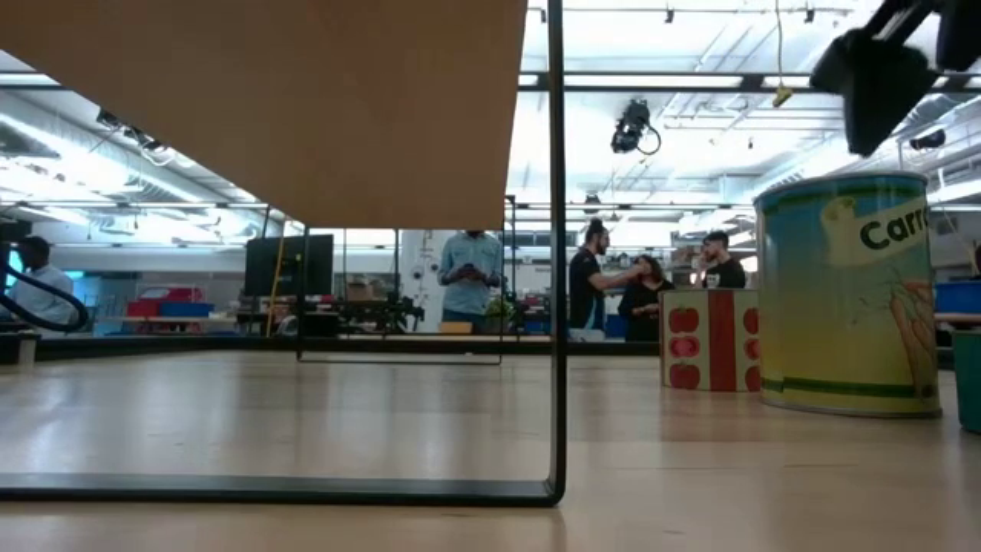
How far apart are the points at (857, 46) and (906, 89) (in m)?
0.040
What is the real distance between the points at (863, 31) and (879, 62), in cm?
2.4
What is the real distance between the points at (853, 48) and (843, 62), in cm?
1.5
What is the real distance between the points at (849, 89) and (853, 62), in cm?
1.7
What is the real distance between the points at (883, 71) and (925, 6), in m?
0.035
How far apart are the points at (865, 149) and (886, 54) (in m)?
0.073
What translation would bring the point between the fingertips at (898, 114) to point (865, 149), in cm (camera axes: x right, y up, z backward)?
0.8, -0.9, -3.3
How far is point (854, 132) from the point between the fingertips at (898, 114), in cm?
3.7
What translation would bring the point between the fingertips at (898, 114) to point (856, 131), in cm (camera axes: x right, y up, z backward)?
0.6, 0.2, -3.7
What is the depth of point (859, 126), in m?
0.283
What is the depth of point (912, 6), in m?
0.281
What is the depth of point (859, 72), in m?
0.297
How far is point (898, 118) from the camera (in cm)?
28.3
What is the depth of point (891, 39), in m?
0.295
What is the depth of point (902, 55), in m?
0.298
